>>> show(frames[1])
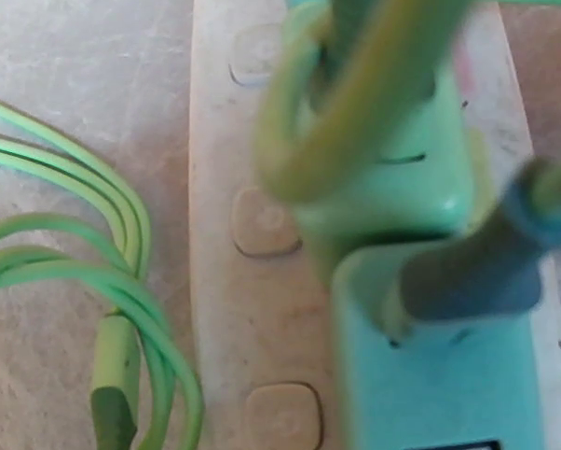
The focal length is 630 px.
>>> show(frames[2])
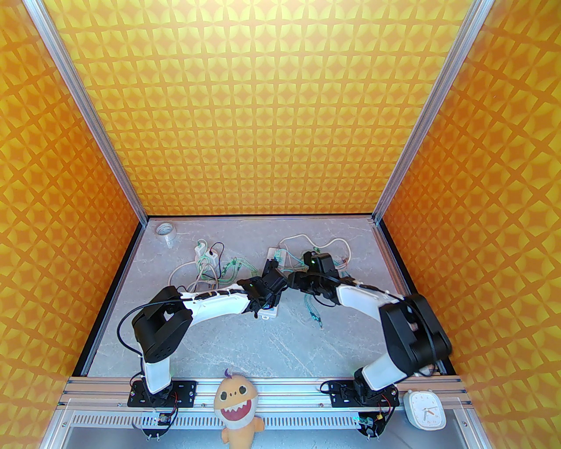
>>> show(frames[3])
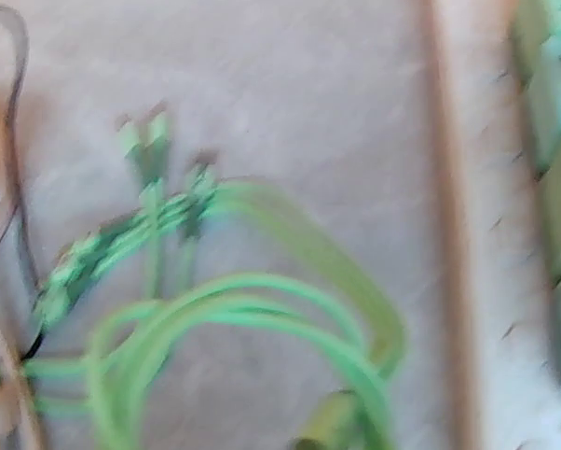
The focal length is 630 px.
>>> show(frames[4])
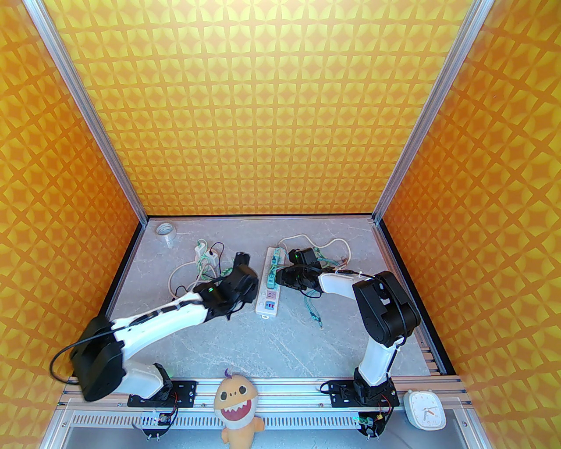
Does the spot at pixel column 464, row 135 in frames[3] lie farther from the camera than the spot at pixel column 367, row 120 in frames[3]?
No
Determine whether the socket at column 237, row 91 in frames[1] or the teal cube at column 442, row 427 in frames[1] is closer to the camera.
The teal cube
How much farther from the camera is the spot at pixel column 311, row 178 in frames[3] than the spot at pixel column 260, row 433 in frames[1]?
6.0 in
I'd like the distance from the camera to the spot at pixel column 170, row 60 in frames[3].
12.1 in
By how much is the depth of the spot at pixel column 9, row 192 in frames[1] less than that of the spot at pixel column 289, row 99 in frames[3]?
4.2 in
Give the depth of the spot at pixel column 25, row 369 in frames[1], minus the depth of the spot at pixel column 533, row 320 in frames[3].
-1.7 in
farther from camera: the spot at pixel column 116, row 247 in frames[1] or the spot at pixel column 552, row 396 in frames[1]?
The spot at pixel column 116, row 247 in frames[1]
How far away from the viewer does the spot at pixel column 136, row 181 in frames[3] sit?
11.0 in
